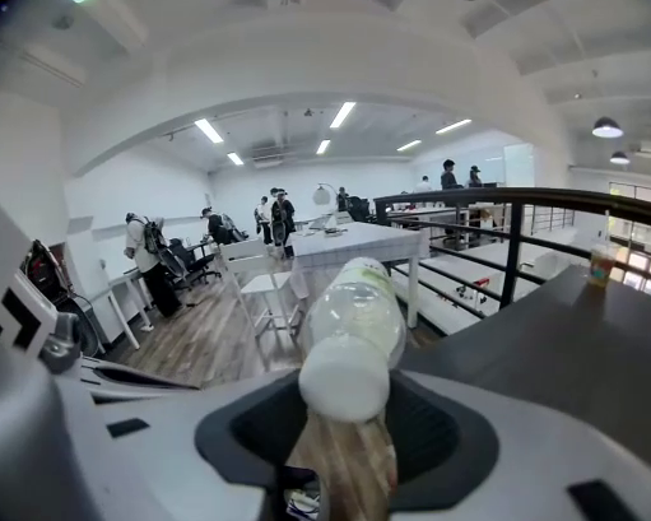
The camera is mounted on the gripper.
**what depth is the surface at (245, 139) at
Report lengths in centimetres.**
467.6 cm.

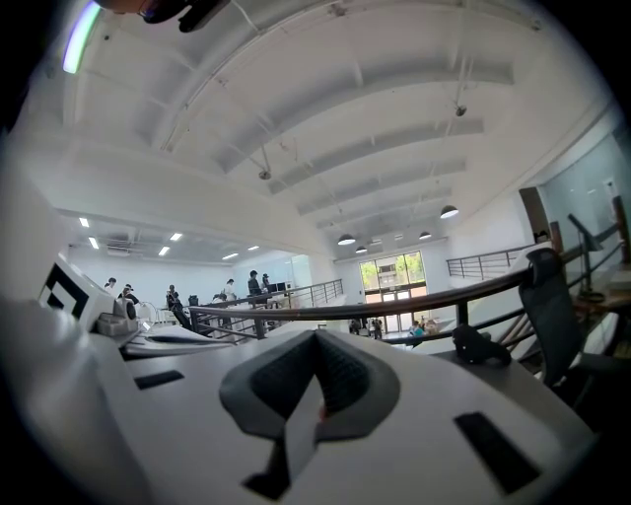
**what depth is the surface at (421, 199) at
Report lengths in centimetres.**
447.3 cm.

